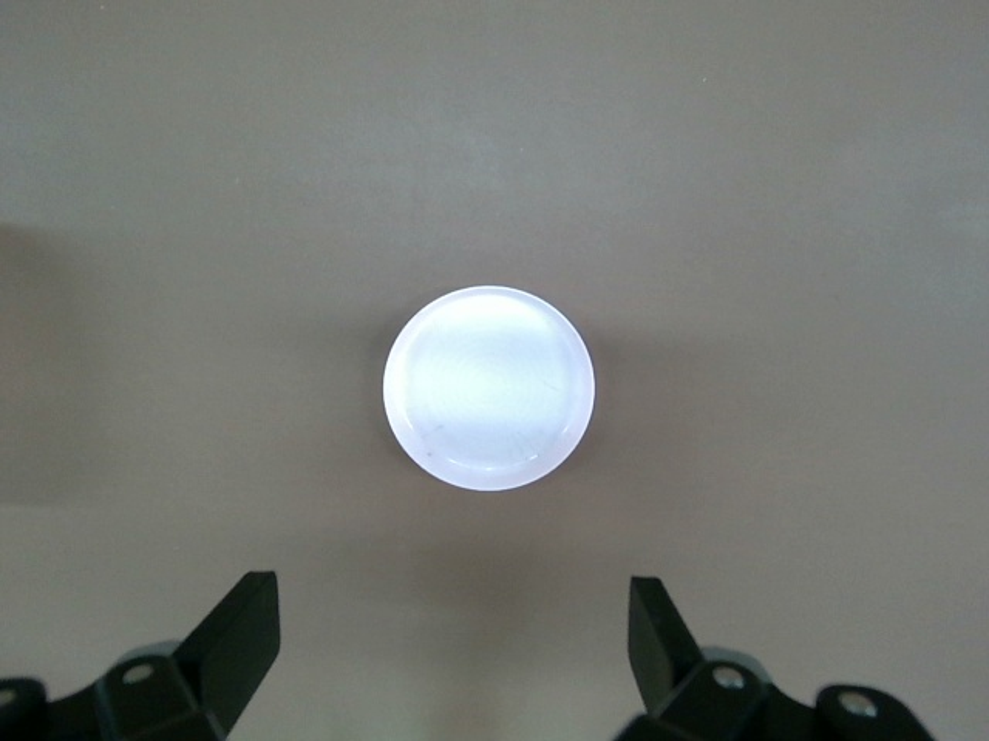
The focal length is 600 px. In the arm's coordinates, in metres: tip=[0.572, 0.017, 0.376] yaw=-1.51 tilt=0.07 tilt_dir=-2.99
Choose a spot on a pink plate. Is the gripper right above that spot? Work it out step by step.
Pink plate: at (490, 388)
Spot straight below the gripper: (479, 360)
Offset right in the picture: about 0.009 m
Offset up in the picture: about -0.026 m
Picture right, in the arm's axes = (cos(yaw), sin(yaw)) = (cos(-1.51), sin(-1.51)) = (0.061, -0.998)
Picture up, in the arm's axes = (-sin(yaw), cos(yaw)) = (0.998, 0.061)
Move = offset right * picture right + offset up * picture up = 0.009 * (0.061, -0.998) + (-0.026) * (0.998, 0.061) = (-0.025, -0.011) m
New position = tip + move = (0.572, 0.017) + (-0.025, -0.011) = (0.547, 0.006) m
Distance to move = sqrt((-0.025)^2 + (-0.011)^2) = 0.027 m
Lined up (within 0.02 m)? 0.027 >= 0.02, so no
